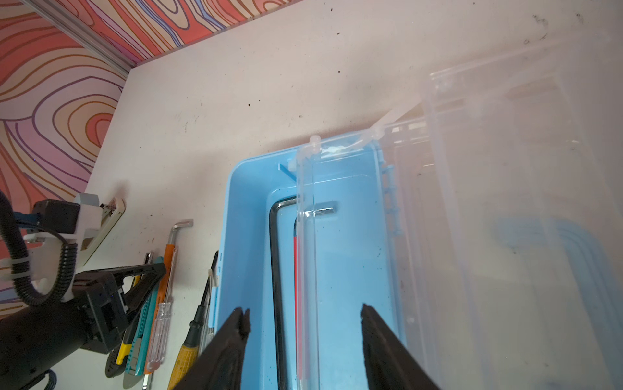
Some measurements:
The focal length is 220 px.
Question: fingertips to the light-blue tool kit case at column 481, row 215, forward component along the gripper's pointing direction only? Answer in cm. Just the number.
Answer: 9.9

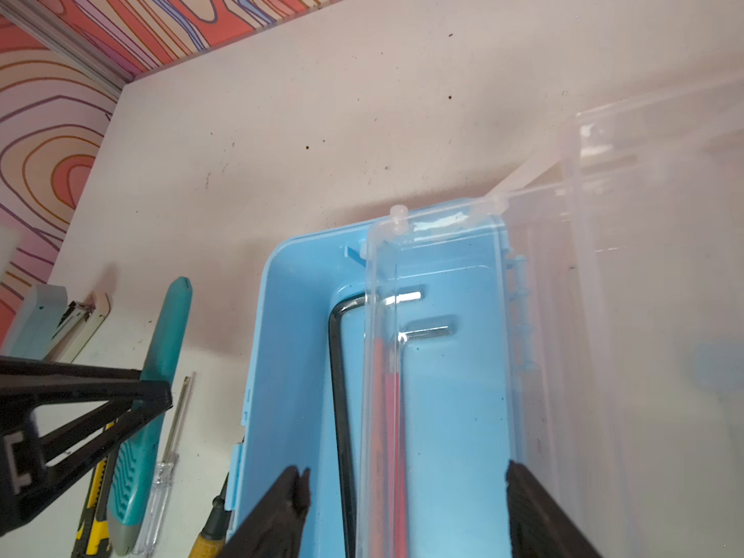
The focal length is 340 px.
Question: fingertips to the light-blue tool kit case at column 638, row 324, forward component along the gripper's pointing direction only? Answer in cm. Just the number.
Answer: 10.2

